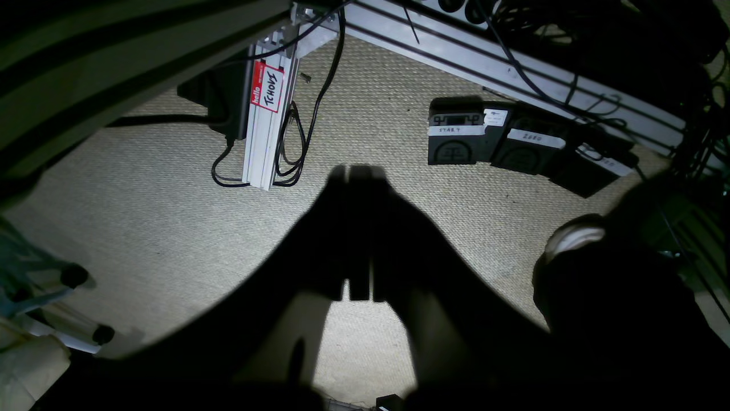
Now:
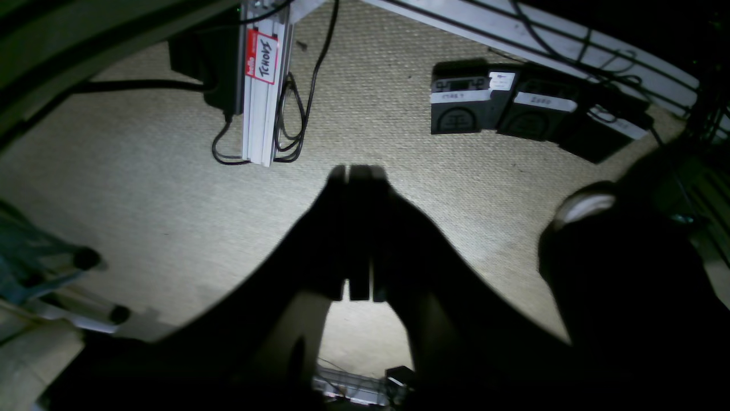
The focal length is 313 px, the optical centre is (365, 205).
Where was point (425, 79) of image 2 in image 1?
[423, 112]
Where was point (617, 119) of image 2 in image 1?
[603, 157]
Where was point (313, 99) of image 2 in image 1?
[315, 127]
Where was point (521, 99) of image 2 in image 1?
[514, 135]
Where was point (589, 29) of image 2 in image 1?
[576, 75]
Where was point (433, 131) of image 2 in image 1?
[430, 161]
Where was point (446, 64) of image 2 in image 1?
[443, 100]
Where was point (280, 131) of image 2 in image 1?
[281, 156]
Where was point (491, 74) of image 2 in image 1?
[486, 111]
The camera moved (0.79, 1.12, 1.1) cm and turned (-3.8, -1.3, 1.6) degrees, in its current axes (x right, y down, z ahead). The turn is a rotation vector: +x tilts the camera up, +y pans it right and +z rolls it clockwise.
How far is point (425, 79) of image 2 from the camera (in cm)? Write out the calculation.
Match in image 1: (423, 112)
Lens distortion: small
Corrected for the turn = (423, 112) rotated by (3.8, 1.3, -1.6) degrees = (429, 87)
Parallax in y = 87 − 79 = 8 px, too small to triangulate
Estimated depth ≈ 55.8 cm
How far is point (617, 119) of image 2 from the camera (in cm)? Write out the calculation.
Match in image 1: (603, 157)
Lens distortion: small
Corrected for the turn = (603, 157) rotated by (3.8, 1.3, -1.6) degrees = (616, 127)
Parallax in y = 127 − 119 = 8 px, too small to triangulate
Estimated depth ≈ 51.8 cm
